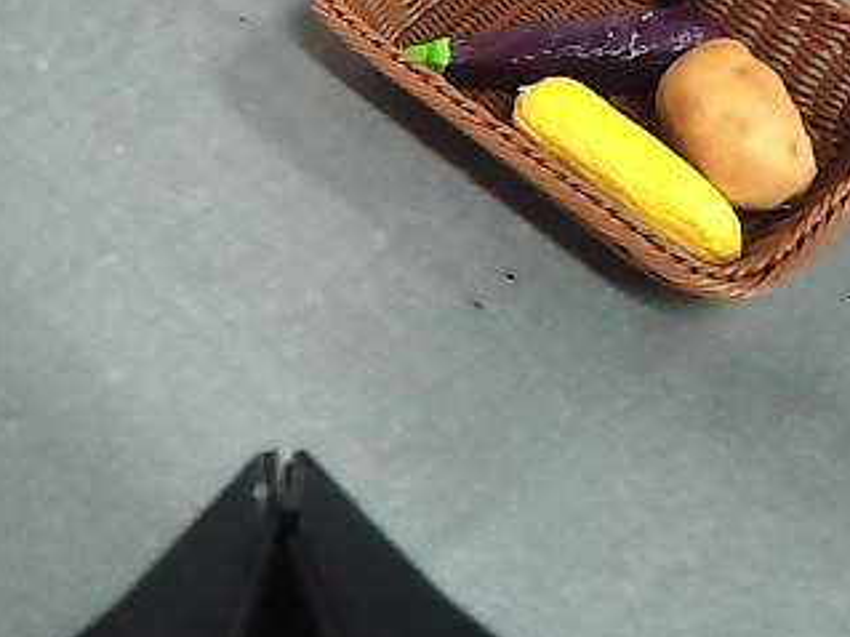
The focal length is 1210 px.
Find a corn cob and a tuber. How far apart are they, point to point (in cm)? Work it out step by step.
Corn cob: pixel (622, 163), depth ≈ 58.7 cm
Tuber: pixel (739, 121), depth ≈ 59.2 cm
Offset across the image ≈ 6.2 cm
Depth offset = 59.2 − 58.7 = 0.5 cm
Total distance = √(offset across the image² + depth offset²) = √(6.2² + 0.5²) = 6.2 cm
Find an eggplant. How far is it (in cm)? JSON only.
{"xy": [566, 41], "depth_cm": 65.1}
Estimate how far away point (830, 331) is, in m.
0.588
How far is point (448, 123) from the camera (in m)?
0.618
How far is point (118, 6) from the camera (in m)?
0.755
